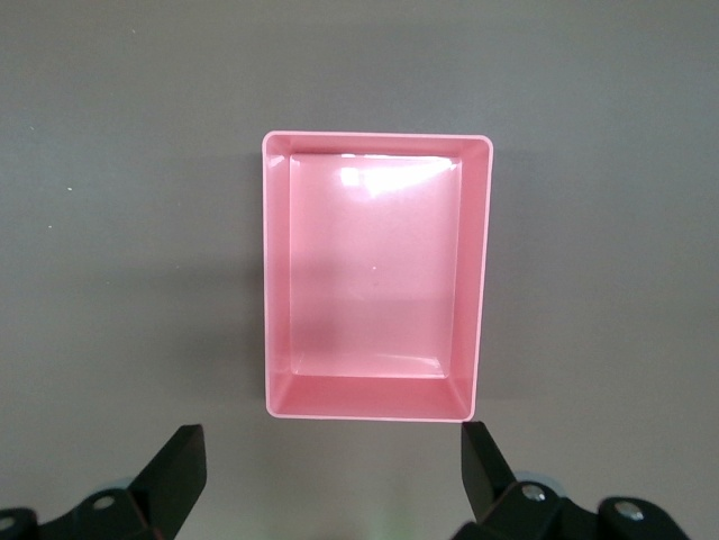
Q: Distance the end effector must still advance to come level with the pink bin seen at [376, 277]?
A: Estimated 16.3 inches.
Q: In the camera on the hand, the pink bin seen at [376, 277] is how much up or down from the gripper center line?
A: Target offset 0.2 inches up.
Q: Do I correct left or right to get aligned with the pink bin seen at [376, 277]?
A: The pink bin seen at [376, 277]? right.
